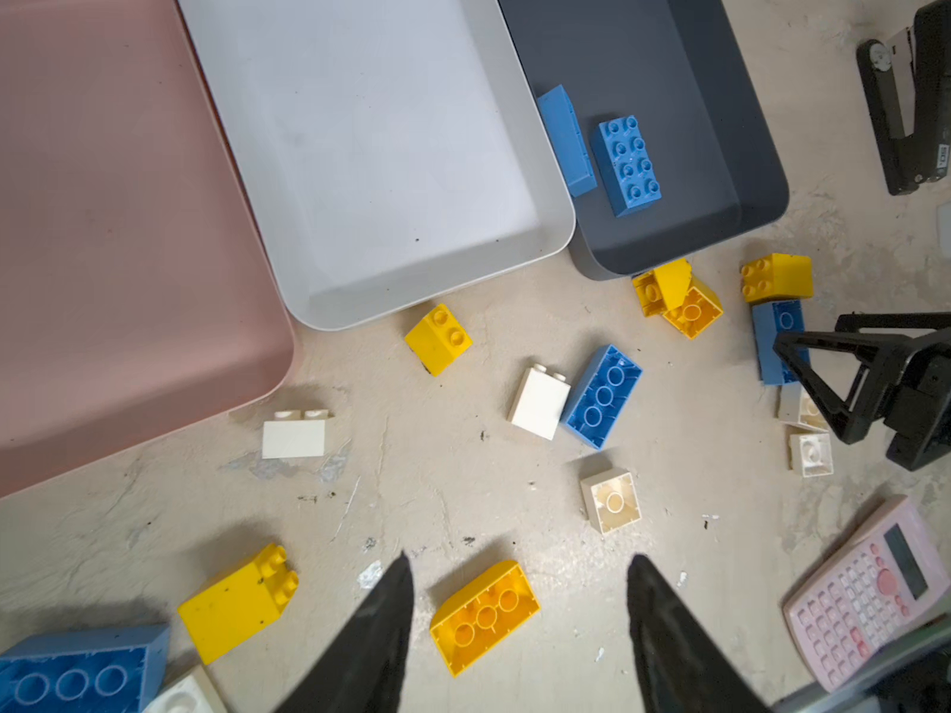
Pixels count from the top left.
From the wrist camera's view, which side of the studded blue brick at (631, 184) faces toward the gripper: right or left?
left
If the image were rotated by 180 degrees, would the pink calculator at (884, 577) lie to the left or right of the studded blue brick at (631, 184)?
left
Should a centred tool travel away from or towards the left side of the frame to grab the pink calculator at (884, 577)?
away from
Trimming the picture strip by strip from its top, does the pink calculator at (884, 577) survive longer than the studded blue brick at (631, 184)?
yes
